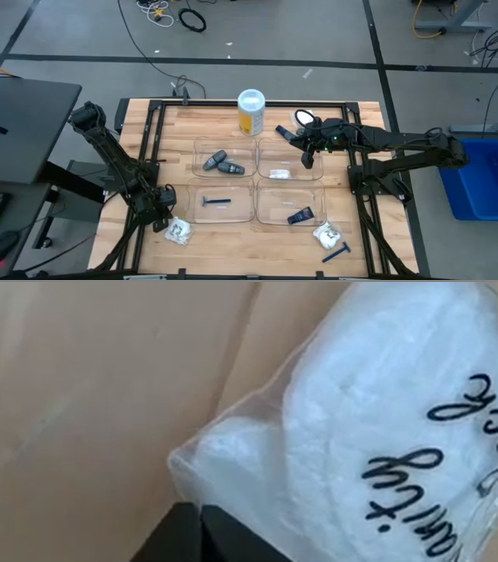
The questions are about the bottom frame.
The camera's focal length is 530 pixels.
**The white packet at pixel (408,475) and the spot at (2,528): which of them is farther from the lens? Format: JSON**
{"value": "white packet at pixel (408,475)"}

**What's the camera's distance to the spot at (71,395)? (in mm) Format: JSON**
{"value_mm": 104}

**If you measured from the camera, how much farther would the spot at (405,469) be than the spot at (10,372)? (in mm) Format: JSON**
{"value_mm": 23}

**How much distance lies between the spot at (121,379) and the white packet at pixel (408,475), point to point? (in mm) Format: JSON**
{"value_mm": 64}

